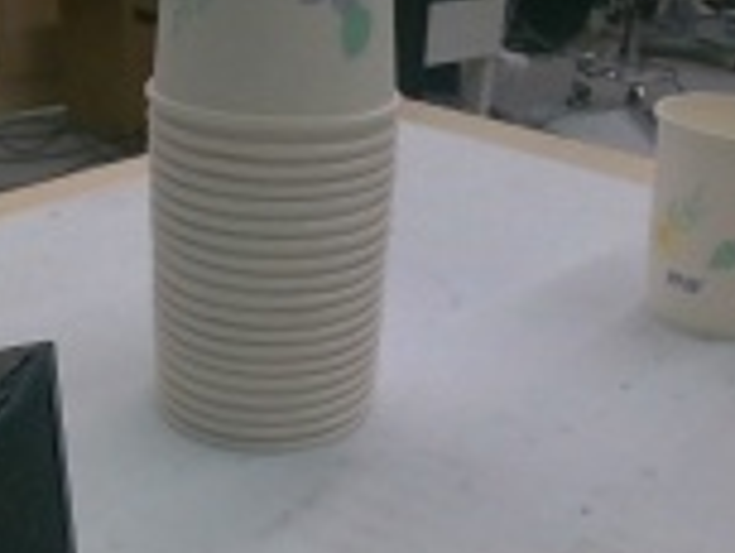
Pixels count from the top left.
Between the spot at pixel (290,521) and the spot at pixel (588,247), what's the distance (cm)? 25.6 cm
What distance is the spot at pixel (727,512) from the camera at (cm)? 30.1 cm
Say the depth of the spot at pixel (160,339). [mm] 322 mm
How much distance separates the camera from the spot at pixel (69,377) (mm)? 349 mm
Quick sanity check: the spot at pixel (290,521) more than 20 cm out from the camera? Yes
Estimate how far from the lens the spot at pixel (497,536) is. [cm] 28.4 cm
